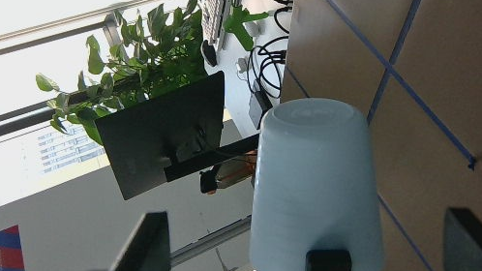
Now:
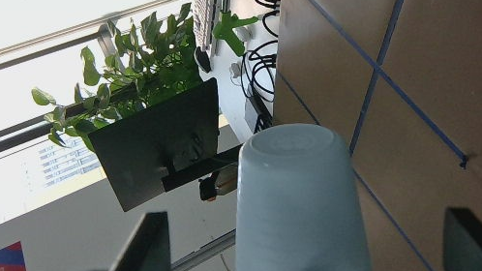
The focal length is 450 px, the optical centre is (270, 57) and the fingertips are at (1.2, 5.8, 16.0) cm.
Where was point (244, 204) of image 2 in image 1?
[264, 171]
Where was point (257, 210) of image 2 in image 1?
[277, 177]
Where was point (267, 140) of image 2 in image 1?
[289, 111]
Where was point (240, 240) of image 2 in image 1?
[258, 207]
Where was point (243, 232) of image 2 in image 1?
[262, 199]
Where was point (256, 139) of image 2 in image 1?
[279, 110]
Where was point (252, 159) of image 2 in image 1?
[274, 127]
